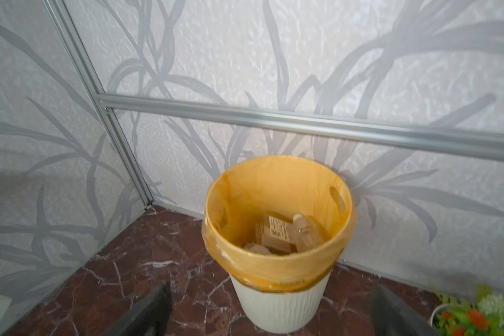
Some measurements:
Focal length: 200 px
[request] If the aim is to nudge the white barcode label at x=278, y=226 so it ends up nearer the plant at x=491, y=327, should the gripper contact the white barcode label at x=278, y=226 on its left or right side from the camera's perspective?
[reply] Left
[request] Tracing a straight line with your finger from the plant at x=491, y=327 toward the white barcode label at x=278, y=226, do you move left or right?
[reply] Left
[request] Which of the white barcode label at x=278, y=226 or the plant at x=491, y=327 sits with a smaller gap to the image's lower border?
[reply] The plant
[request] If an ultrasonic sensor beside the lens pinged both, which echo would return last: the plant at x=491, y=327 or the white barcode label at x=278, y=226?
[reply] The white barcode label
